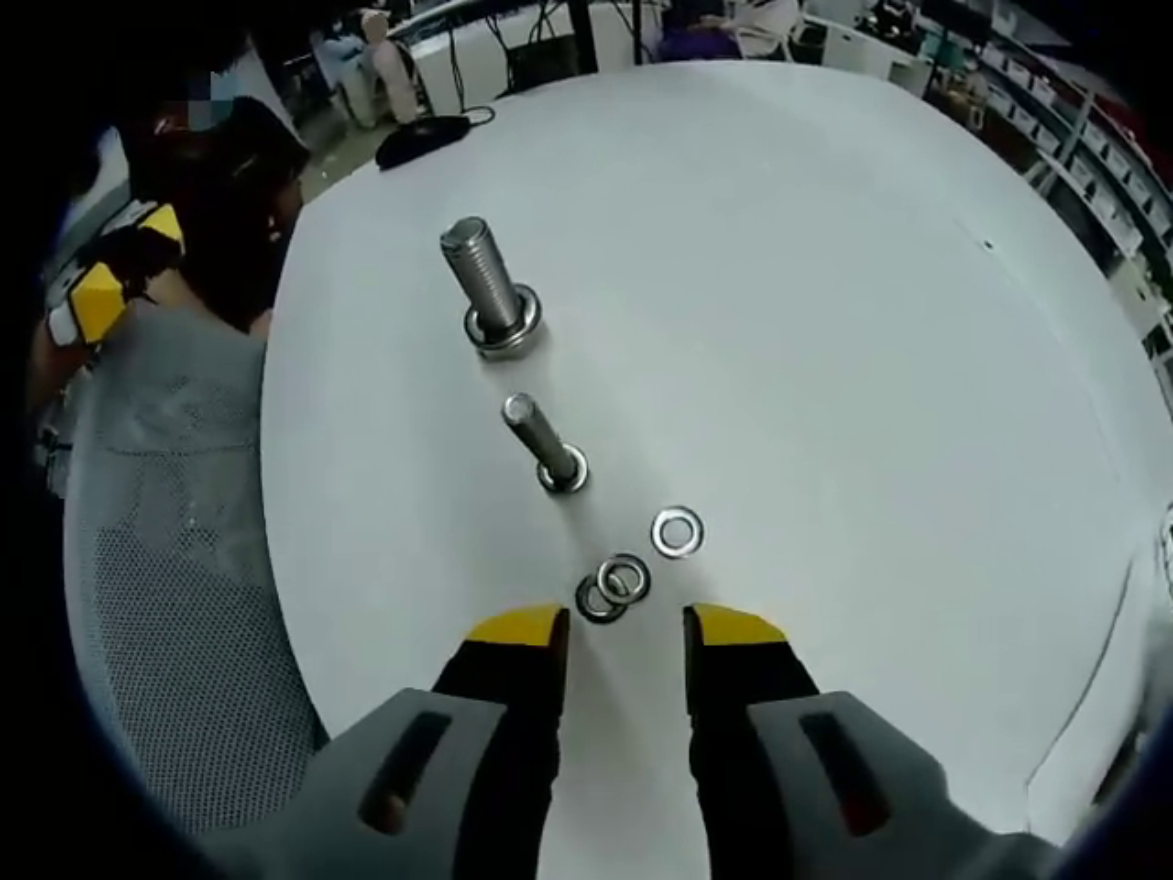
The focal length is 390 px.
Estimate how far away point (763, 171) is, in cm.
22.0
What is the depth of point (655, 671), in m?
0.12
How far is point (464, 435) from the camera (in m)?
0.16
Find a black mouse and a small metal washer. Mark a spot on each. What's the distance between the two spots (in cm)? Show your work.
Black mouse: pixel (429, 132), depth ≈ 27.7 cm
Small metal washer: pixel (673, 514), depth ≈ 14.2 cm
Offset in the image plane ≈ 40.6 cm
Depth offset = 27.7 - 14.2 = 13.5 cm
Total distance = sqrt(offset in the image plane^2 + depth offset^2) = sqrt(40.6^2 + 13.5^2) = 42.8 cm
